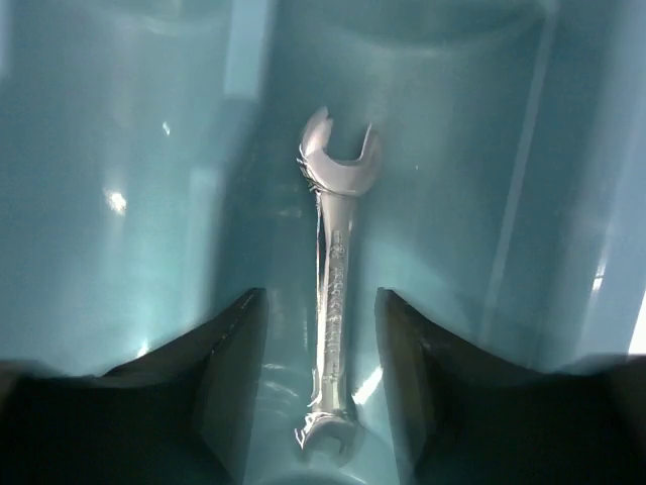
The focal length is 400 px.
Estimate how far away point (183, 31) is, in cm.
18.9
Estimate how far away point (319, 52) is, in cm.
17.7
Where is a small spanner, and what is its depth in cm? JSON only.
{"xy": [337, 184], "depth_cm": 18.2}
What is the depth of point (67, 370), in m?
0.230
